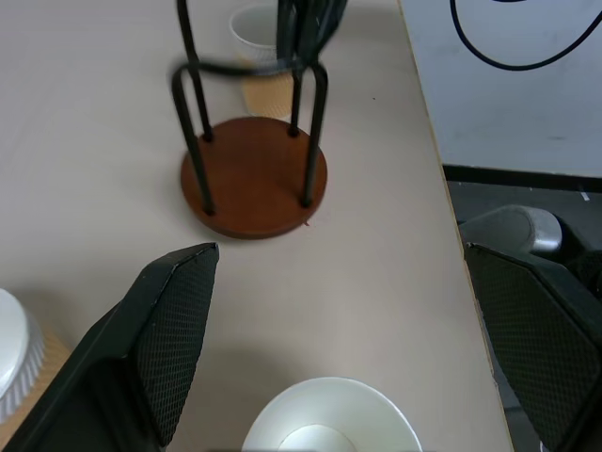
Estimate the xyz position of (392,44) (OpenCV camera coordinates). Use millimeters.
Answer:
(112, -223, 449)

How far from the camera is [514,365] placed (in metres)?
0.08

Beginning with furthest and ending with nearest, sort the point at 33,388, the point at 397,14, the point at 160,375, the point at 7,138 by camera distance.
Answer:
the point at 397,14 → the point at 7,138 → the point at 33,388 → the point at 160,375

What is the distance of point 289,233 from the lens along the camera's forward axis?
294mm

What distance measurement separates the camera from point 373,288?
0.28m

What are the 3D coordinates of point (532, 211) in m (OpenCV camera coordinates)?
(0.262, -0.018, 0.414)

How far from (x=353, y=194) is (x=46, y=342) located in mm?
237

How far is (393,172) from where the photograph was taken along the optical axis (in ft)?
1.12

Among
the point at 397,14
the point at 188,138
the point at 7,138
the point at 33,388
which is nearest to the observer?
the point at 33,388

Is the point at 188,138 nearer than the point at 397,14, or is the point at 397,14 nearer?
the point at 188,138

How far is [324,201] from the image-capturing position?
1.032 feet

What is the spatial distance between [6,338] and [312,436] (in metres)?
0.17

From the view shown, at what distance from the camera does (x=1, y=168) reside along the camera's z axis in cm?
31.4

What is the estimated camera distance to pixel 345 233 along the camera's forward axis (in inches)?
11.82

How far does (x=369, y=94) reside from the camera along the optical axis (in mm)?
396

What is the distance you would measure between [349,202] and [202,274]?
0.781 ft

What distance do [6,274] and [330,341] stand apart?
238 millimetres

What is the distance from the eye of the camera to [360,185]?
0.33 metres

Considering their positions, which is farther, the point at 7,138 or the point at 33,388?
the point at 7,138

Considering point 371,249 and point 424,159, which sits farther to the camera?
point 424,159

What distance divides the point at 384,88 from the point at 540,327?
0.38 m

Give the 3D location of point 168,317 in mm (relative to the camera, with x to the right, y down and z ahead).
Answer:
(-25, 17, 69)
